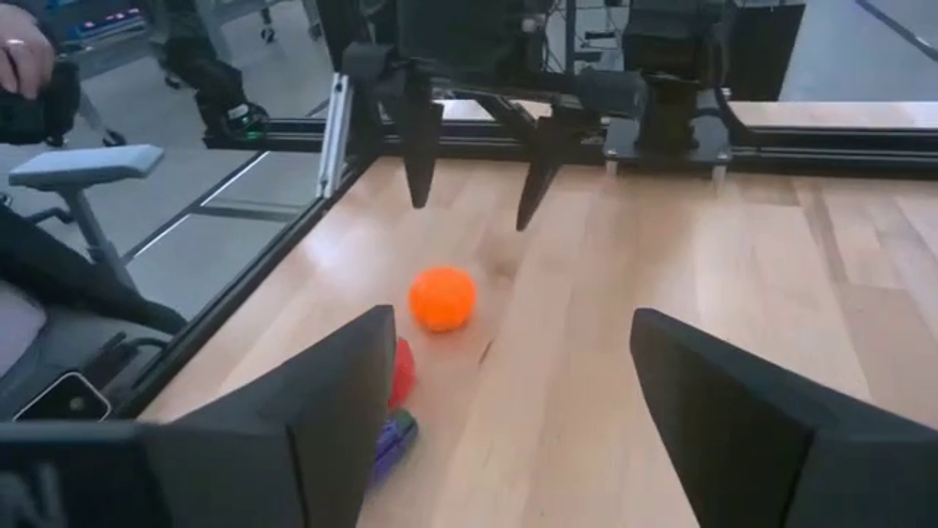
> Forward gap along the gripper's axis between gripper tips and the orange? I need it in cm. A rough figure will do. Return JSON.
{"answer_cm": 23}
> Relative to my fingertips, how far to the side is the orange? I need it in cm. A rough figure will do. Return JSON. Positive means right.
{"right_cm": -3}
